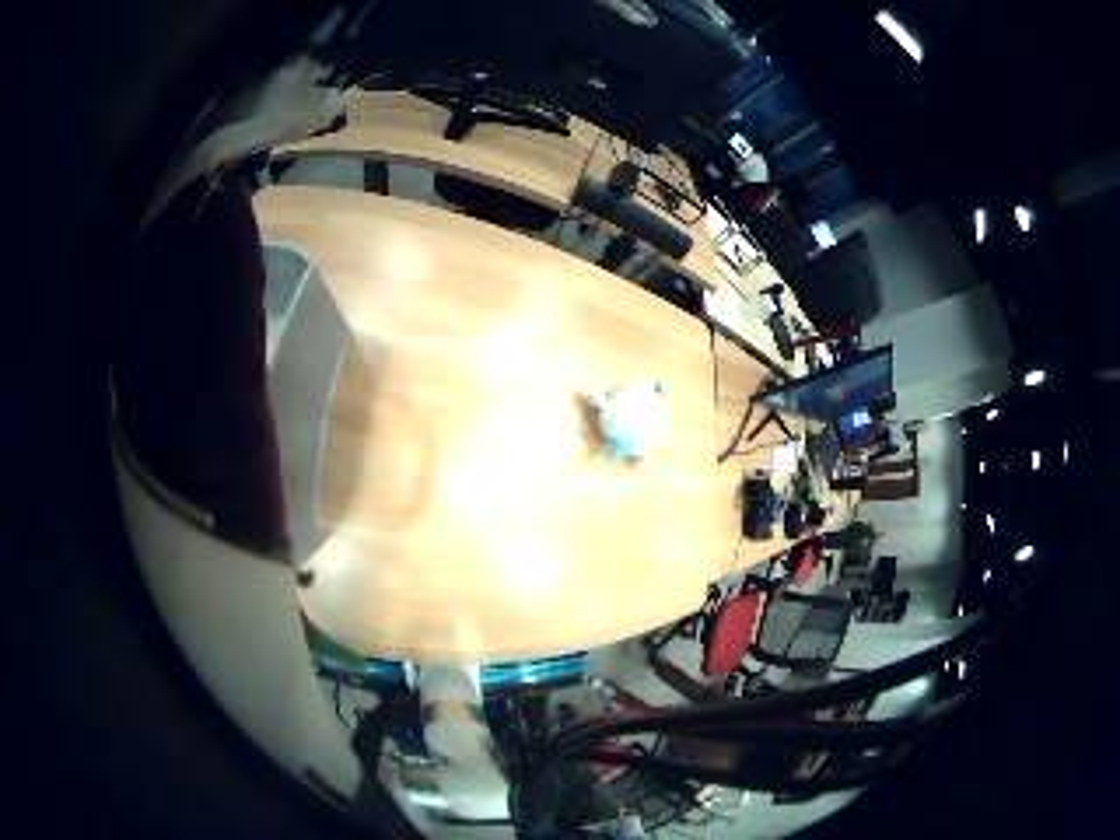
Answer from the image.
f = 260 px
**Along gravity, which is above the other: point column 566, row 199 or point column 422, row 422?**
It's point column 566, row 199.

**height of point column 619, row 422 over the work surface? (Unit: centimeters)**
It's 7.1 cm up.

